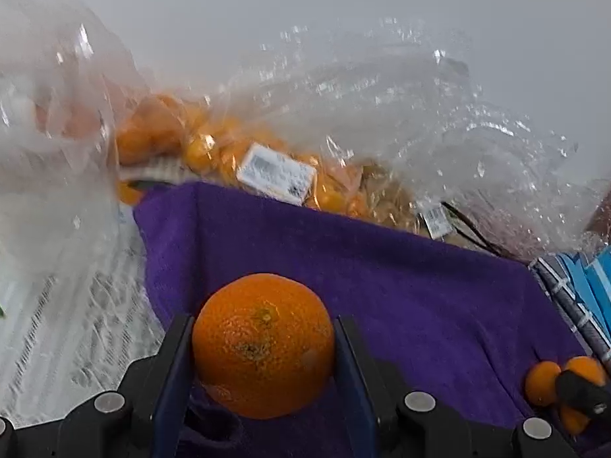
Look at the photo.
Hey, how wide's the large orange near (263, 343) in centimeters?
3.8
